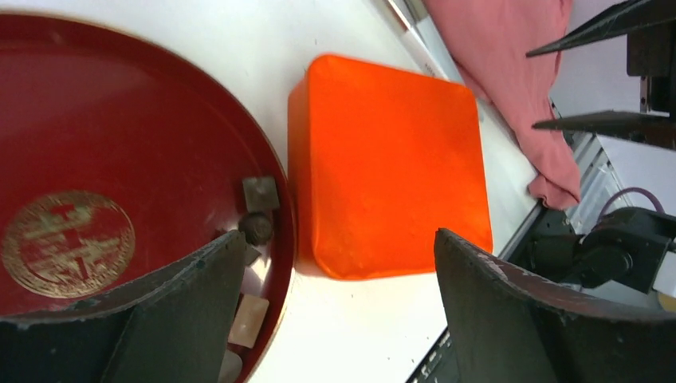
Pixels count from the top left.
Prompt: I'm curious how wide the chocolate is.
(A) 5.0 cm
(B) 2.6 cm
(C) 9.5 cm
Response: B

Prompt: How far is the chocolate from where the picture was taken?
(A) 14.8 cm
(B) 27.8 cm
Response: B

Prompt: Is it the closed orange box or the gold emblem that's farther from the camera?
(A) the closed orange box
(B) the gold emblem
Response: A

